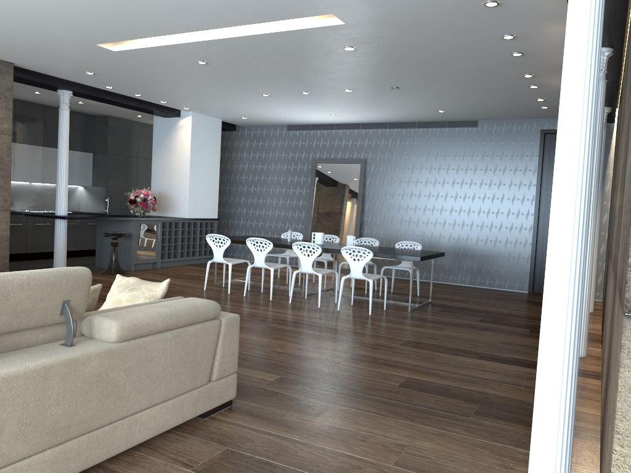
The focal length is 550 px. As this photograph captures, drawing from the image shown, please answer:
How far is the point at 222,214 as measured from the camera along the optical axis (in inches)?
492

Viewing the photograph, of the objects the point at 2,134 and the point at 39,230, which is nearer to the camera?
the point at 2,134

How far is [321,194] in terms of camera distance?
1121 cm

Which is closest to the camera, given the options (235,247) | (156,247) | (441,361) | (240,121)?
(441,361)

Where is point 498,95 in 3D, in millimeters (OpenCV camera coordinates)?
(2585, -1992, 7731)

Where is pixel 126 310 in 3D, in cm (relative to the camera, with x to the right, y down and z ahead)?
(-99, 38, 285)

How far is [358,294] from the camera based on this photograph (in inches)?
328

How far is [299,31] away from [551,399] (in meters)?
4.12

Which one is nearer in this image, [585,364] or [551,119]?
[585,364]

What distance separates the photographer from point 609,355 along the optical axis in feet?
9.12

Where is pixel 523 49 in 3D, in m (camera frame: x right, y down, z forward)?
(2.11, -1.90, 5.55)

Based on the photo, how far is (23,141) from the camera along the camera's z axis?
34.0 feet

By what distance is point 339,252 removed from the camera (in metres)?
7.42

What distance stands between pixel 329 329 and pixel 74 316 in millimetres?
3512

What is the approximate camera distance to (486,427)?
3344 millimetres

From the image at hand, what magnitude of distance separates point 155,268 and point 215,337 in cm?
717

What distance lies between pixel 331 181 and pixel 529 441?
8339 millimetres

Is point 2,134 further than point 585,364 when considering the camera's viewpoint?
Yes

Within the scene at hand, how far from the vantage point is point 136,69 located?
24.1 feet

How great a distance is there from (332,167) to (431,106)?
2.87 m

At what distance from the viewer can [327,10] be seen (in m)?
4.74

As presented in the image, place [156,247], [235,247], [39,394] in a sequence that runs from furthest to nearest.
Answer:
1. [235,247]
2. [156,247]
3. [39,394]

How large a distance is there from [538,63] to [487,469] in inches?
187
